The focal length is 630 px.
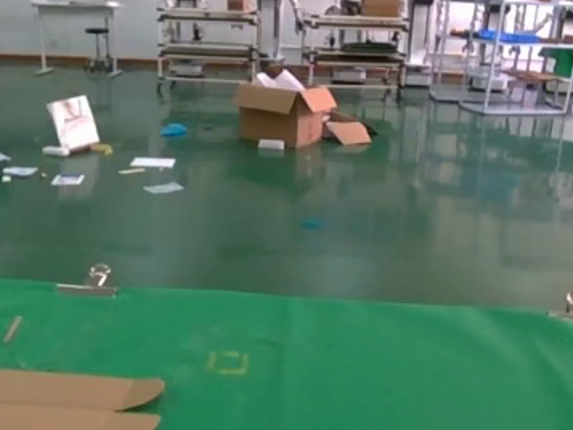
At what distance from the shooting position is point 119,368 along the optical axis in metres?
0.623

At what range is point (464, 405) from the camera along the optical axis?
58.8 cm

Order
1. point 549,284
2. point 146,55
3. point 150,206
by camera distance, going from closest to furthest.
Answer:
point 549,284
point 150,206
point 146,55

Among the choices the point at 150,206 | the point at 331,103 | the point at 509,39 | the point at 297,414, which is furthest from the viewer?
the point at 509,39

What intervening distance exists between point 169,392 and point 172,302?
0.571 ft

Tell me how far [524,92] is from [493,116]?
0.914m

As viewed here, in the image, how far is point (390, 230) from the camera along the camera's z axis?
332.3 centimetres

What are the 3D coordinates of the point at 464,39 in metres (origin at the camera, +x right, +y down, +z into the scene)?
(1.944, -1.917, 6.766)

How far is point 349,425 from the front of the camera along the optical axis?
555mm

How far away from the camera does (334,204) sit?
11.889 ft

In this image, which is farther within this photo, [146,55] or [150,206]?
[146,55]

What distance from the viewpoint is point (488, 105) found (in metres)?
6.340

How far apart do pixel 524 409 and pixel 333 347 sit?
19.7 cm

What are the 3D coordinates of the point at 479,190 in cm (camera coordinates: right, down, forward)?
(124.0, -16.1, 403.4)

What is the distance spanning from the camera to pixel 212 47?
6515 millimetres

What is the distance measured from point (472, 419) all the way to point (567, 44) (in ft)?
20.254

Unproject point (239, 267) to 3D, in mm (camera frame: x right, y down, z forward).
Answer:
(-204, 228, 2790)

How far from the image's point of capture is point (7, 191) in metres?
3.439

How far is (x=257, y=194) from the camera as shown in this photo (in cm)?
367.7

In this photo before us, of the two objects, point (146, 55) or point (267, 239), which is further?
point (146, 55)

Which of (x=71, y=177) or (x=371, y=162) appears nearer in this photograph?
(x=71, y=177)

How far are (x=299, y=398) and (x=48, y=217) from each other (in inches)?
111.89

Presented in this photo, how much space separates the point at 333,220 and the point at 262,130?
1.207 m
